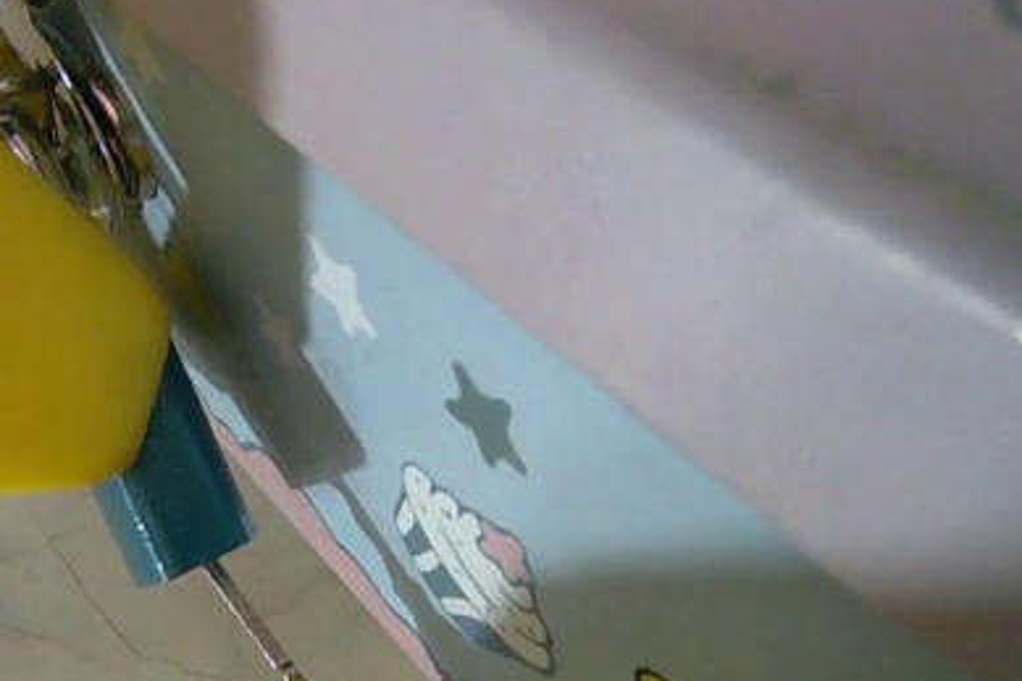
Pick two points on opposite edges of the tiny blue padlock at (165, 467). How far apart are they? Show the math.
Physical size ~ 1.1 cm
Edges: (98, 498), (218, 444)
Size in pixels = sqrt((218 - 98)**2 + (498 - 444)**2) = 132 px
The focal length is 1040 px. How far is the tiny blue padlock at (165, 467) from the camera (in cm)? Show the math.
Depth = focal length * physical size / size in pixels = 1040 * 1.1 / 132 = 8.7 cm
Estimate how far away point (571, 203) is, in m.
0.047
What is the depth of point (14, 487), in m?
0.072
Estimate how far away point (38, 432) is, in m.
0.072
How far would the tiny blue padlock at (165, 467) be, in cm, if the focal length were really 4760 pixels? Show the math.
Depth = focal length * physical size / size in pixels = 4760 * 1.1 / 132 = 39.7 cm
